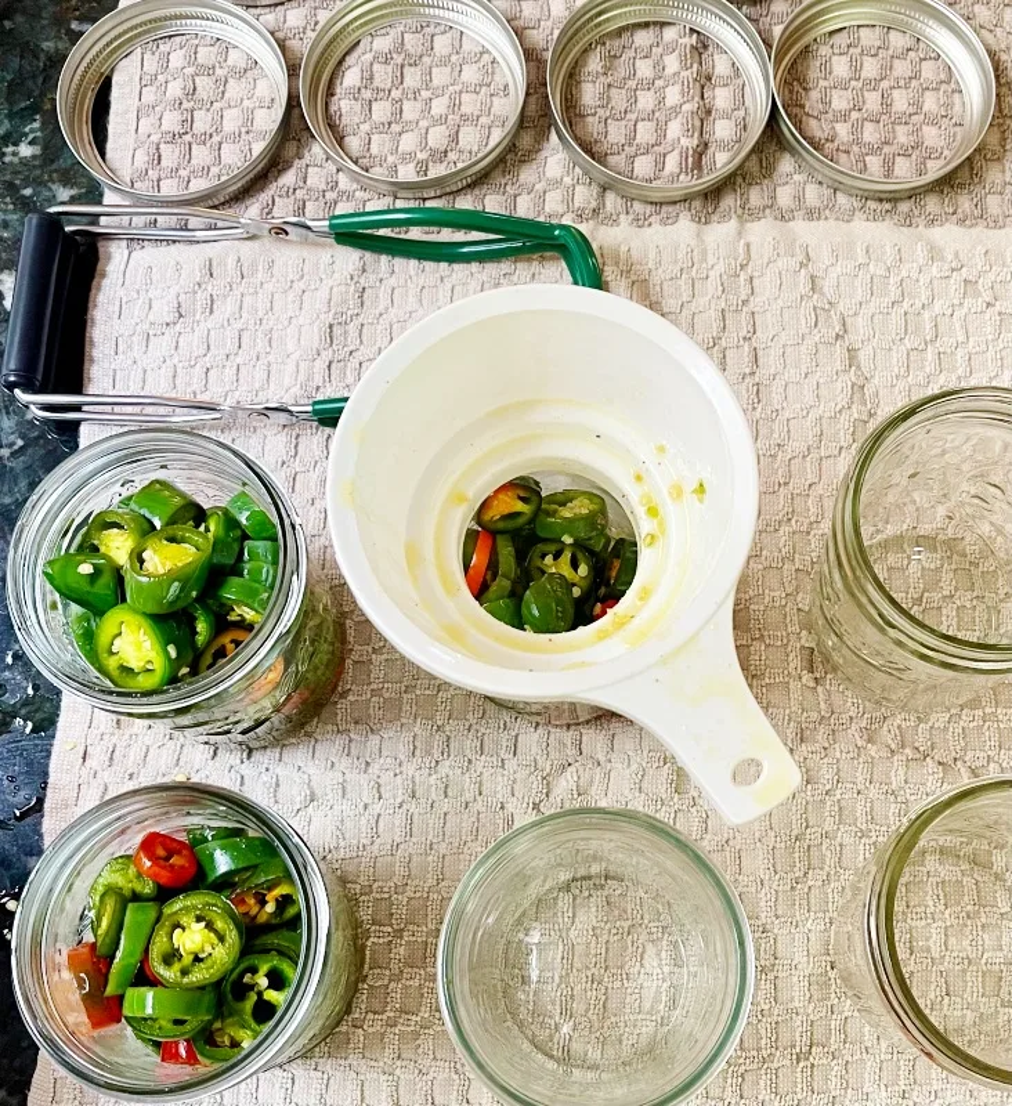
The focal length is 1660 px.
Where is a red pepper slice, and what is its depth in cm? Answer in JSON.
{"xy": [93, 986], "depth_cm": 48.0}
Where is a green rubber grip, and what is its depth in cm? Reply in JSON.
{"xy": [462, 252], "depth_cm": 57.6}
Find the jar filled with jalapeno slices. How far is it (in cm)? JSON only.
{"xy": [180, 944], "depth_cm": 47.1}
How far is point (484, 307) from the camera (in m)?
0.48
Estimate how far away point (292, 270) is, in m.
0.58
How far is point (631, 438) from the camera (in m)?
0.52
